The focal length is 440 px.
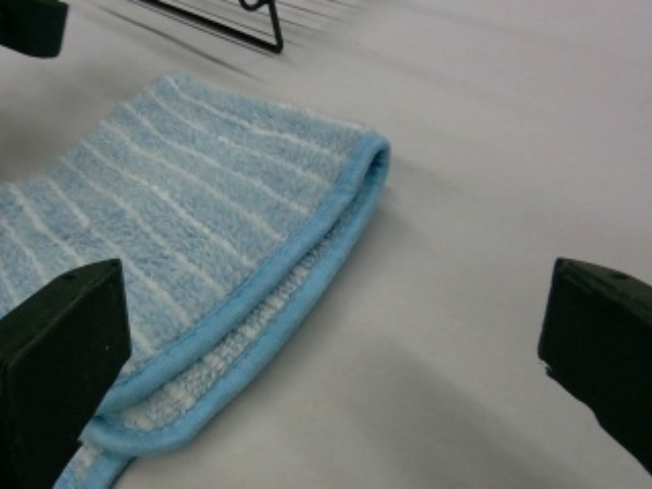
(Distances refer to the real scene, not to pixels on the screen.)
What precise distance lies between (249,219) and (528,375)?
4.12 inches

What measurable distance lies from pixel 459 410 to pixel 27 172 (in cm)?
24.1

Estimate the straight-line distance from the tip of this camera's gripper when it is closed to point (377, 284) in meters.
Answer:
0.057

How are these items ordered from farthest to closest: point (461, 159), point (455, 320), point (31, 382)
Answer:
point (461, 159)
point (455, 320)
point (31, 382)

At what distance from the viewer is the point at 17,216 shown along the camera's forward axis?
0.172m

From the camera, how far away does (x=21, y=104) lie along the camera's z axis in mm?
273

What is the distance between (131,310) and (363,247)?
0.291 feet

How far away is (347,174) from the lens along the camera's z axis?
15.9 cm

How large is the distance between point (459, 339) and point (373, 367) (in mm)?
30

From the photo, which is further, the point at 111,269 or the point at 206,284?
the point at 206,284

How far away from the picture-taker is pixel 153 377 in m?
0.130

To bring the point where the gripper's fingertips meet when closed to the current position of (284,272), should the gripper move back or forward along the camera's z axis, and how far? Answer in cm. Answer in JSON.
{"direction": "forward", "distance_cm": 3.6}

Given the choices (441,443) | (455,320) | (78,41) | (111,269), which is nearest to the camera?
(111,269)

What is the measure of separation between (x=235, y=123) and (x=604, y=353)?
0.161 metres

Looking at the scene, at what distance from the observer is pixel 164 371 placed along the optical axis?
0.430ft

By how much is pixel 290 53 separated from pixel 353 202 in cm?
14.9

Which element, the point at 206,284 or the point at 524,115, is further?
the point at 524,115

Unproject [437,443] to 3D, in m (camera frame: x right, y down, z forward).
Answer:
(0.032, 0.058, 0.131)

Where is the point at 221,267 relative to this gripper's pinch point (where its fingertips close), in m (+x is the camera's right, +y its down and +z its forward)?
(-0.036, 0.002, 0.037)

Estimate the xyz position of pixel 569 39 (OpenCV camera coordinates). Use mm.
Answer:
(130, -110, 246)

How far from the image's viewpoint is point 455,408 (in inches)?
5.39

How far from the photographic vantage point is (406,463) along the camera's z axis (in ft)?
0.422

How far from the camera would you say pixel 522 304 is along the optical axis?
15.5 centimetres

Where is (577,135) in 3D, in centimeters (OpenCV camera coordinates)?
(11.0, -4.8, 20.2)

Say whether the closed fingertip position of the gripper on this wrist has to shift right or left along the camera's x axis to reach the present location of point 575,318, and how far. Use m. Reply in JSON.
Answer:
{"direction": "right", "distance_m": 0.045}

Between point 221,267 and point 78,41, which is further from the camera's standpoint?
point 78,41

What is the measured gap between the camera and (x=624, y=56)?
233mm
